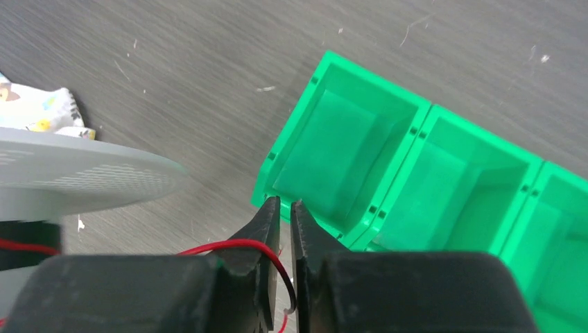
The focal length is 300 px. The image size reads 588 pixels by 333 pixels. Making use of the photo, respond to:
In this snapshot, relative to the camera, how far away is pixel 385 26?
1.268 ft

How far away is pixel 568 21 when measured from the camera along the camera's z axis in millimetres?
381

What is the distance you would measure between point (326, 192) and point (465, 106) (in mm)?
207

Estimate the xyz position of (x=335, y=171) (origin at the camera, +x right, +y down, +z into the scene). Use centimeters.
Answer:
(5.6, 0.2, 37.1)

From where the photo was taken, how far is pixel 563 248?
0.347 meters

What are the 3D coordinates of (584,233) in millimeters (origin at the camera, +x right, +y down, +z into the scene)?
(333, 72, 337)

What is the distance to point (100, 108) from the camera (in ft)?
1.274

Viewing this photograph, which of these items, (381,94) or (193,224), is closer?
(381,94)

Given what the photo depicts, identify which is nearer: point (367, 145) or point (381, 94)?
point (381, 94)

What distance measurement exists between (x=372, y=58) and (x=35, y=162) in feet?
1.218

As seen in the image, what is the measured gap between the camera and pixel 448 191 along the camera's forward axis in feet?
1.198

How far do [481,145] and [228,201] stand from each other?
291 mm

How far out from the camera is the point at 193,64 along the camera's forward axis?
1.278 feet

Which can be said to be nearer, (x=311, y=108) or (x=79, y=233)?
(x=311, y=108)

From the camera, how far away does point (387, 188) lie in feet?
0.957

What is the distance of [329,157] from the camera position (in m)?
0.372

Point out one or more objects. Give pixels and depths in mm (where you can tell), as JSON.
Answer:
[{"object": "green bins", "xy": [347, 152], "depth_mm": 372}, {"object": "cables", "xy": [236, 245]}]

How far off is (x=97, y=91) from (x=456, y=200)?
47.8 centimetres
